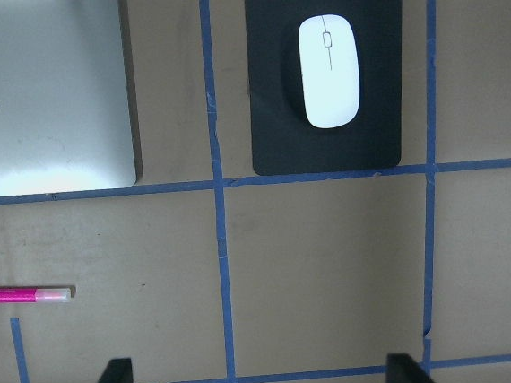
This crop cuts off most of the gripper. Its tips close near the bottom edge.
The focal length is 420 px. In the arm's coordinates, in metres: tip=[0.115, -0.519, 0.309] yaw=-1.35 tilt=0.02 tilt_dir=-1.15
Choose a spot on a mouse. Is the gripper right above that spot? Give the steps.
Mouse: pixel (326, 42)
Going straight down, the gripper lands at: (230, 236)
Offset right in the image ~ 0.100 m
Offset up in the image ~ 0.201 m
Image right, in the arm's axes = (cos(yaw), sin(yaw)) = (cos(-1.35), sin(-1.35)) = (0.219, -0.976)
Image up, in the arm's axes = (-sin(yaw), cos(yaw)) = (0.976, 0.219)
Move = offset right * image right + offset up * image up = 0.100 * (0.219, -0.976) + 0.201 * (0.976, 0.219) = (0.218, -0.054) m
Goal = tip + move = (0.115, -0.519) + (0.218, -0.054) = (0.333, -0.573) m
Distance to move = sqrt(0.218**2 + (-0.054)**2) = 0.225 m
Lined up (within 0.02 m)? 0.225 >= 0.02, so no
